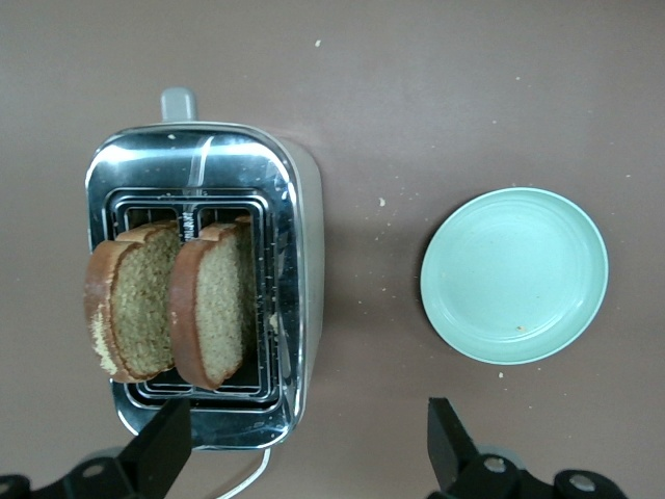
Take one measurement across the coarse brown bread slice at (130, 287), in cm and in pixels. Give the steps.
Real size ≈ 10.0 cm
Edge pixels: (125, 382), (134, 229)
Size in the image = sqrt((134 - 125)^2 + (382 - 229)^2) = 153 px
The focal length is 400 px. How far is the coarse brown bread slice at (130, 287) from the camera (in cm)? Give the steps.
Distance = focal length * real size / size in the image = 400 * 10.0 / 153 = 26.1 cm
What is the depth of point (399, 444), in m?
0.509
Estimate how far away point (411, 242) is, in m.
0.452
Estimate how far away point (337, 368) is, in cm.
49.0
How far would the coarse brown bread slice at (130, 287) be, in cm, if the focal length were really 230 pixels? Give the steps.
Distance = focal length * real size / size in the image = 230 * 10.0 / 153 = 15.0 cm
